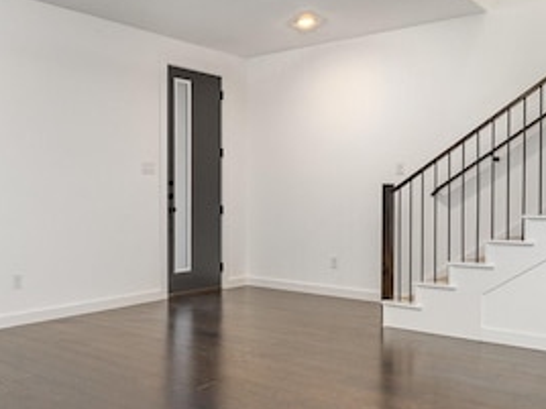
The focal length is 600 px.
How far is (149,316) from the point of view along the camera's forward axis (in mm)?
5642

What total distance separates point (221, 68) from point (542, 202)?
3.84 metres

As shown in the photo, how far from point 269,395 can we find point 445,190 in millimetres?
3712

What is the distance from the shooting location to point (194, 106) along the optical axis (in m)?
7.13

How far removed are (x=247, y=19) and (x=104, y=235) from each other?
2.63 m

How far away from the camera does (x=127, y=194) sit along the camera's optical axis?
622 cm

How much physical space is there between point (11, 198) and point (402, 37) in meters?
4.41

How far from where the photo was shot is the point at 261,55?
7.78 metres

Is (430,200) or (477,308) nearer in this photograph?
(477,308)

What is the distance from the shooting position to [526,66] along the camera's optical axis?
609cm

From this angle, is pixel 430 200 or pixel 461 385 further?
pixel 430 200

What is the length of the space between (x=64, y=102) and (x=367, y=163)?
3.40 meters

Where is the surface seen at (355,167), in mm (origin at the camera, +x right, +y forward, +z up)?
(883, 7059, 413)

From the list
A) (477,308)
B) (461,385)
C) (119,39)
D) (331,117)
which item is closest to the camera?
(461,385)

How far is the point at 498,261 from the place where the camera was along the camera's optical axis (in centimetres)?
505

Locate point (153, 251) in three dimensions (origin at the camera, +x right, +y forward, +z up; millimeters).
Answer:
(-1344, 6532, -523)

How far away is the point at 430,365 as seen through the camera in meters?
4.35

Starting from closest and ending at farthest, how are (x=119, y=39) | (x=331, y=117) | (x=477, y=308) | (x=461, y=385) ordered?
(x=461, y=385), (x=477, y=308), (x=119, y=39), (x=331, y=117)

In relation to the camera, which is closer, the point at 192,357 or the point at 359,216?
the point at 192,357

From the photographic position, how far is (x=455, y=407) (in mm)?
3502

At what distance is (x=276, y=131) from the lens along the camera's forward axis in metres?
7.65

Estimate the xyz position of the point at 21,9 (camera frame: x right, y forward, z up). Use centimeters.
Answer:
(-228, 513, 177)

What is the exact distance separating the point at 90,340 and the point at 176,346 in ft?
2.32
